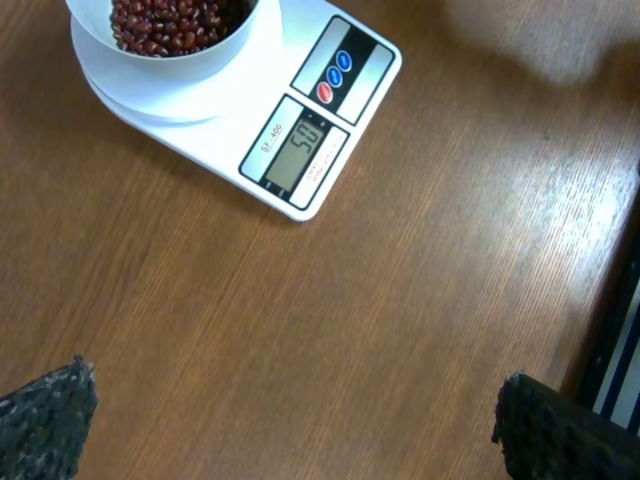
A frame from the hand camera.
how far till the fingertips are even with the display
a. 15 centimeters b. 23 centimeters c. 10 centimeters d. 6 centimeters
b
How far is the bowl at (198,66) displaced sideways from the gripper fingers?
a. 6 centimeters to the right b. 6 centimeters to the left
b
Do you know how far the fingertips are from the scale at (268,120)?
a. 24 centimeters b. 73 centimeters c. 42 centimeters
a
In the camera's picture, would you move the gripper up or down to point at the bowl?
a. down b. up
b
would 40 centimeters of forward travel leave the gripper short of the bowl
a. No b. Yes
a
